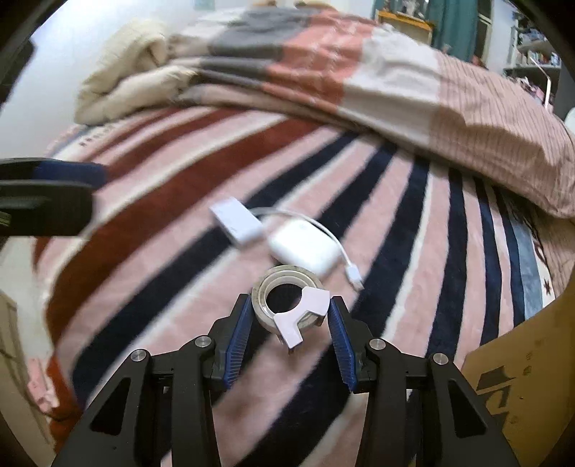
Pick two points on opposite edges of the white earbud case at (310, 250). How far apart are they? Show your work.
True span ~ 5.5 cm
Endpoints: (275, 231), (336, 265)
Span in pixels = sqrt((336 - 275)**2 + (265 - 231)**2) = 70 px
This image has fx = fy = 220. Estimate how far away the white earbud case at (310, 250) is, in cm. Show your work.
Depth = focal length * true span / span in pixels = 220 * 5.5 / 70 = 17.3 cm
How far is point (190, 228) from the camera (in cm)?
18.9
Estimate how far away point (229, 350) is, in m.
0.07
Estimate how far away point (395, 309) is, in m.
0.15
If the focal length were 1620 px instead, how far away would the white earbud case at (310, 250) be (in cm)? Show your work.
Depth = focal length * true span / span in pixels = 1620 * 5.5 / 70 = 127.3 cm
